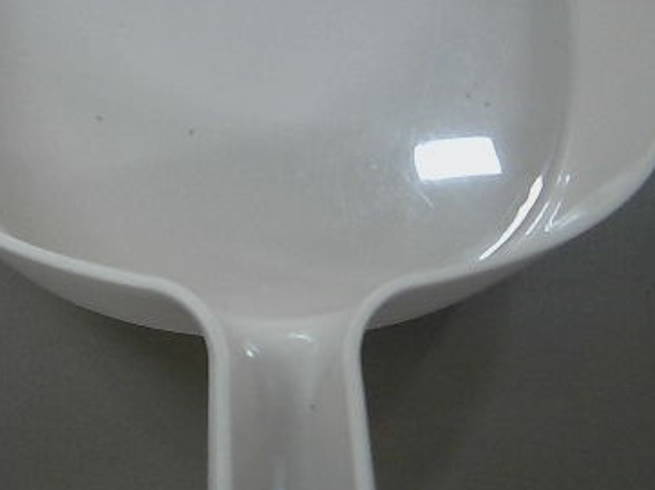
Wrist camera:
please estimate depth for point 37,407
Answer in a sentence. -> Point 37,407 lies at roughly 25.0 centimetres from the camera.
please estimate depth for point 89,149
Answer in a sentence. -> Point 89,149 lies at roughly 24.5 centimetres from the camera.
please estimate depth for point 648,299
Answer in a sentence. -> Point 648,299 lies at roughly 29.4 centimetres from the camera.
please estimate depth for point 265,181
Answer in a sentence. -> Point 265,181 lies at roughly 25.2 centimetres from the camera.
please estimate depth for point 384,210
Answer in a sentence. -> Point 384,210 lies at roughly 25.2 centimetres from the camera.
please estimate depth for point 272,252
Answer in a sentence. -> Point 272,252 lies at roughly 24.4 centimetres from the camera.
